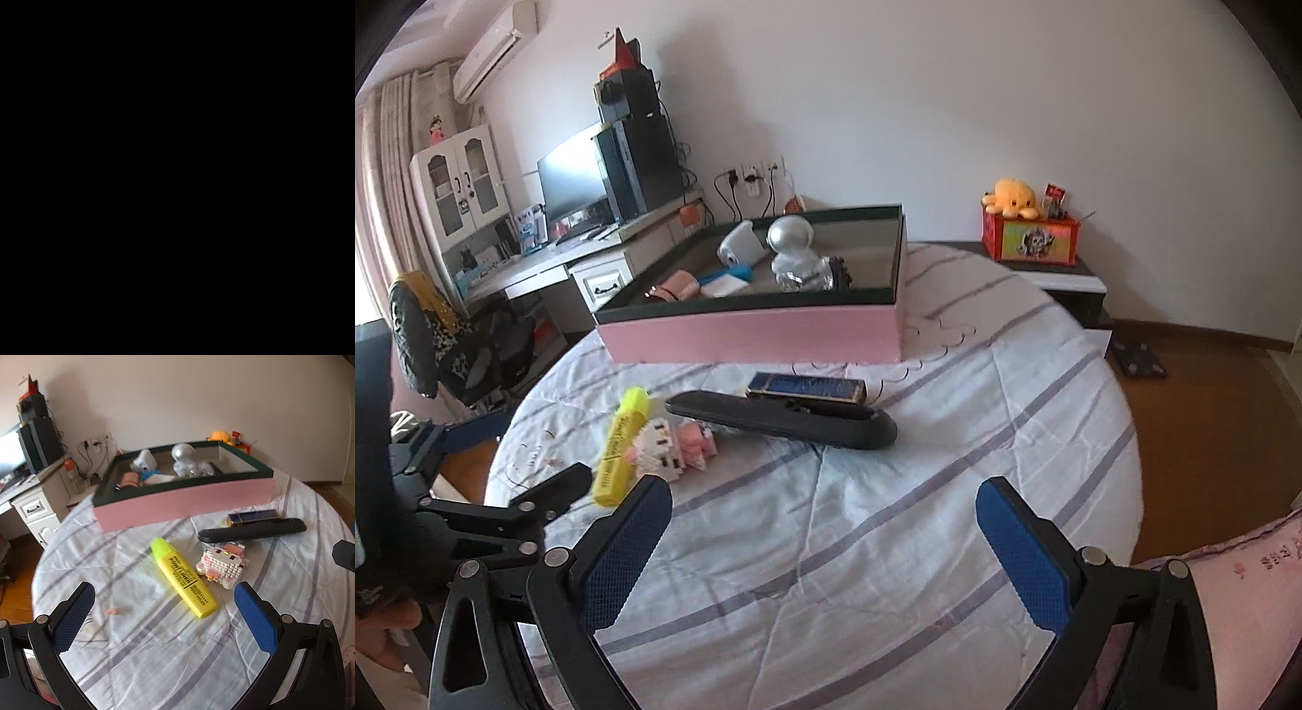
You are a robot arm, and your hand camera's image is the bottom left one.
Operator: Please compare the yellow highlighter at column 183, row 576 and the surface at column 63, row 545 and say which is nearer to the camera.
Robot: The closer one is the yellow highlighter at column 183, row 576.
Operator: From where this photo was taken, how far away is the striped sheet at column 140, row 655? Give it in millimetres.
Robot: It's 107 millimetres away.
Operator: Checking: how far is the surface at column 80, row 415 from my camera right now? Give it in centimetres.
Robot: About 86.4 centimetres.
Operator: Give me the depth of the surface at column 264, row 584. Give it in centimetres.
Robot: Roughly 14.7 centimetres.
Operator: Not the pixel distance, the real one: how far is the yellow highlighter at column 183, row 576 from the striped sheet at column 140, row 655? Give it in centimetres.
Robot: The distance is about 8.1 centimetres.
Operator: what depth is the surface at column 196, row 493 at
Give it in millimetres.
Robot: Approximately 220 millimetres.
